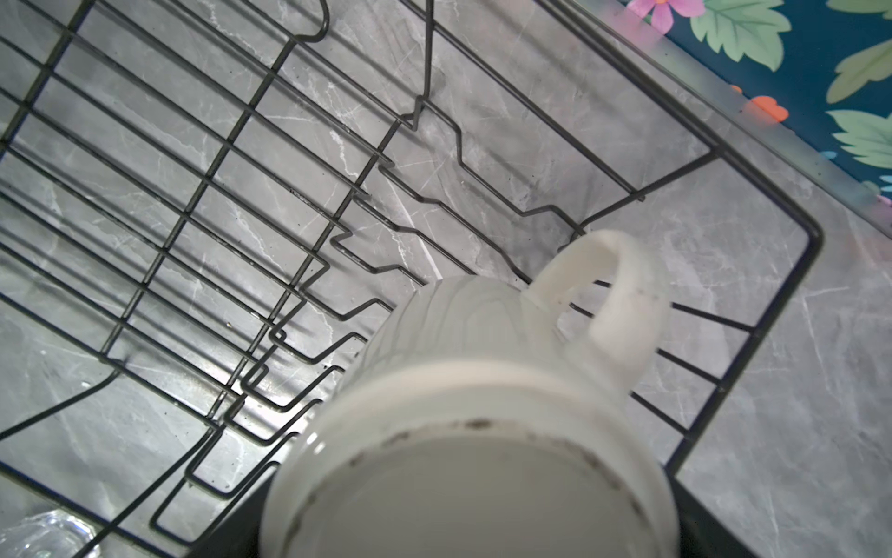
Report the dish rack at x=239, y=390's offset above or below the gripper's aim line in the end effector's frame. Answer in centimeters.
8.7 centimeters down

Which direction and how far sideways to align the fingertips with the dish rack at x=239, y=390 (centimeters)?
16.1 centimeters left

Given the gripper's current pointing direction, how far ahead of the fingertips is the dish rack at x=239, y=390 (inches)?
roughly 4.1 inches

